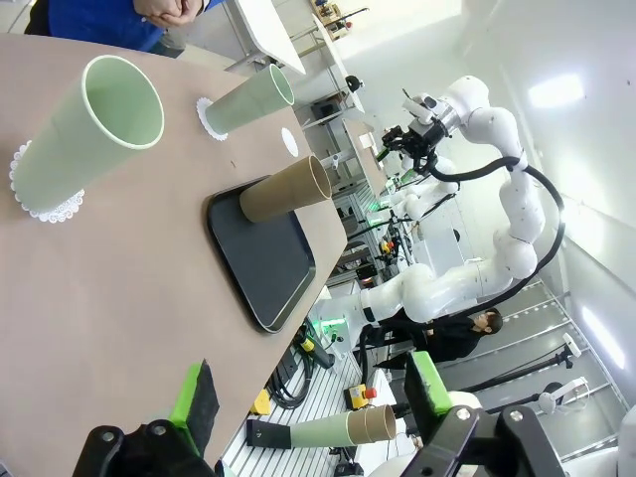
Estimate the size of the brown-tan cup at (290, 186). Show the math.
Physical size ≈ 16.9 cm
Edges: (240, 205), (326, 174)
Apparent size = √((326 - 240)² + (205 - 174)²) = 91 px
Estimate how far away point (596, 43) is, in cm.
182.5
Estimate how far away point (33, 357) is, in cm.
23.3
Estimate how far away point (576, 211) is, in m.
3.195
